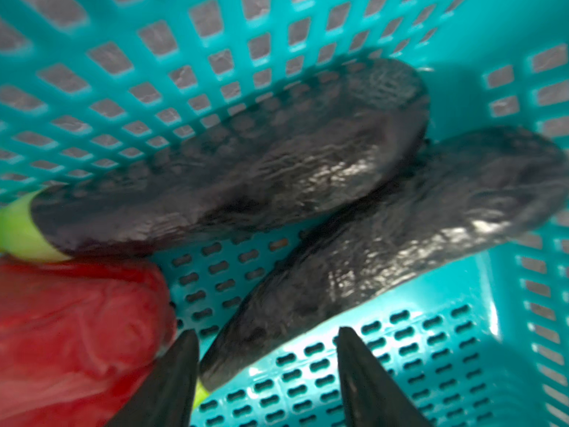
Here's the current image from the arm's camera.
The left/right displacement of the teal basket located at (534, 330) relative to the tool tip is 0.13 m to the right.
